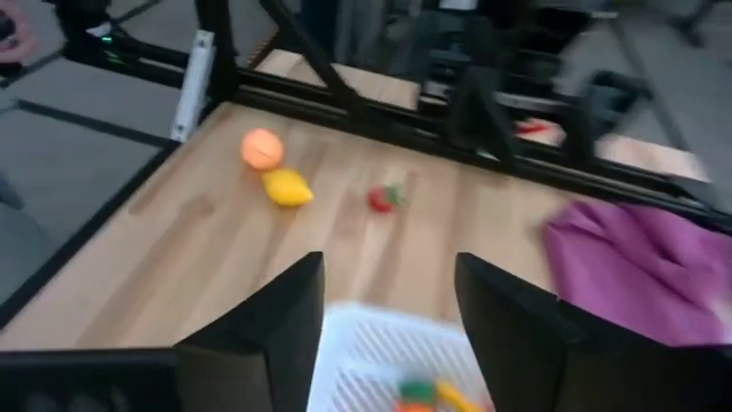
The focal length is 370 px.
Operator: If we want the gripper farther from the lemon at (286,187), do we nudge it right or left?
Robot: right
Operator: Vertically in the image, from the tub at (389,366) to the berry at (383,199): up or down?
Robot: up
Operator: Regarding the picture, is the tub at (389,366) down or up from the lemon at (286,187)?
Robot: down
